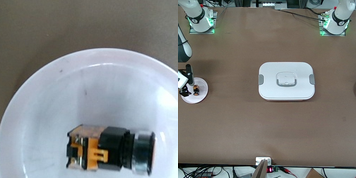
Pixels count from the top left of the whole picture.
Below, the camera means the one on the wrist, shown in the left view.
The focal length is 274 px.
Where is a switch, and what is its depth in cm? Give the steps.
Pixel: (109, 150)
Endpoints: (67, 145), (153, 153)
Apparent size = sqrt((153 - 67)^2 + (153 - 145)^2) = 86 px
Real size: about 6.6 cm
Depth = focal length * real size / apparent size = 274 * 6.6 / 86 = 21.0 cm
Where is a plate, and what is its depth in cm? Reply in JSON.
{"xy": [41, 138], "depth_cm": 23.9}
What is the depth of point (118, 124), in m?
0.239
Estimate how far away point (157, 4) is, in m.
0.229
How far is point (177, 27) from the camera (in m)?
0.231
